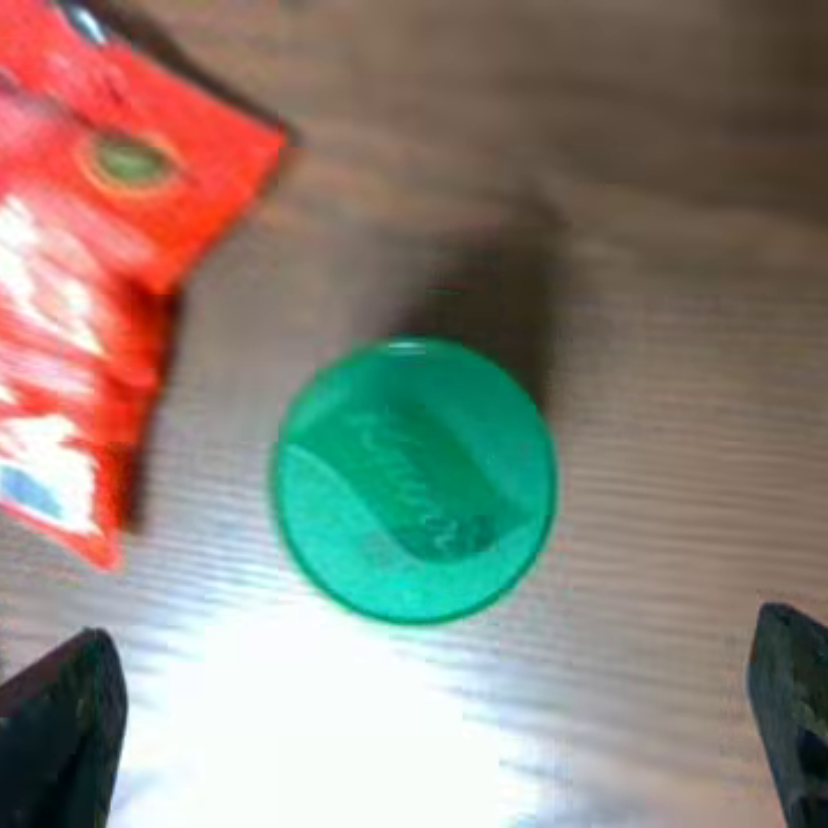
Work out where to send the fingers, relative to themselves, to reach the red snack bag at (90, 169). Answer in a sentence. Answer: My fingers reach the red snack bag at (90, 169) once I move 9.7 cm to the left, 4.5 cm up and 15.5 cm forward.
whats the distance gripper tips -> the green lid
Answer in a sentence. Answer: The distance from the fingertips to the green lid is 7.2 cm.
